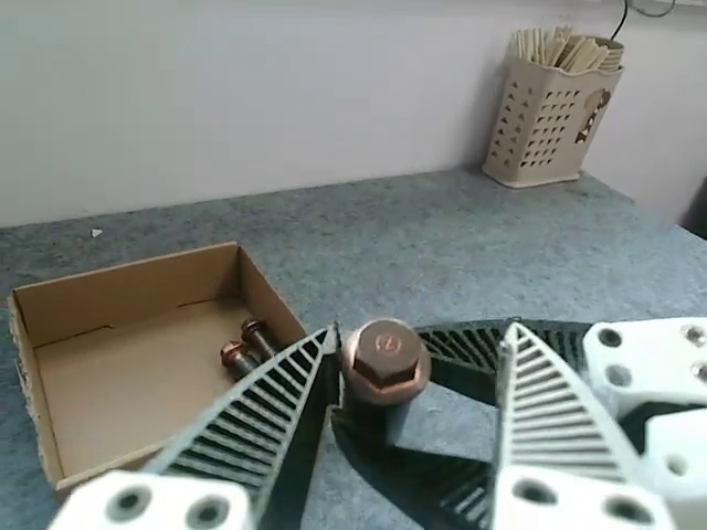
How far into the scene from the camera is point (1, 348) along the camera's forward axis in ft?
1.124

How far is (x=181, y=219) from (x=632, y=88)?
0.727 metres

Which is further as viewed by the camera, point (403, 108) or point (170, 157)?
point (403, 108)

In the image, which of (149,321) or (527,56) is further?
(527,56)

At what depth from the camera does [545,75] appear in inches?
23.67

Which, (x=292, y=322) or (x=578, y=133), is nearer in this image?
(x=292, y=322)

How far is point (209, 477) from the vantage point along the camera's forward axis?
8.4 cm

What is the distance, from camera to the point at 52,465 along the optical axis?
244mm

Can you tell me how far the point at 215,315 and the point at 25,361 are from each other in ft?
0.443

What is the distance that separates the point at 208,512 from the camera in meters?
0.075

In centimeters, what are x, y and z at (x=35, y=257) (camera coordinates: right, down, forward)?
(-26.5, -0.5, 41.7)

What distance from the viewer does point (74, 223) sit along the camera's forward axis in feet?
1.514

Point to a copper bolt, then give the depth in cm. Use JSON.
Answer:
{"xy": [384, 354], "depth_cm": 11.1}

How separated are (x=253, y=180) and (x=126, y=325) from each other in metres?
0.230

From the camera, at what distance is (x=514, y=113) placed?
652mm

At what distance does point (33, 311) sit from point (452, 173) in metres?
0.526

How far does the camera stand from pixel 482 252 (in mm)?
531

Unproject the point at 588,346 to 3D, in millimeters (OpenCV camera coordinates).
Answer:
(61, 21, 130)

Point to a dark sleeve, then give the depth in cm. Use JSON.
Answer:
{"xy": [376, 417], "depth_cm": 12.1}

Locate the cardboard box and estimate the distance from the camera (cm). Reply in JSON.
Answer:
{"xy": [132, 287], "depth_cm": 35.5}
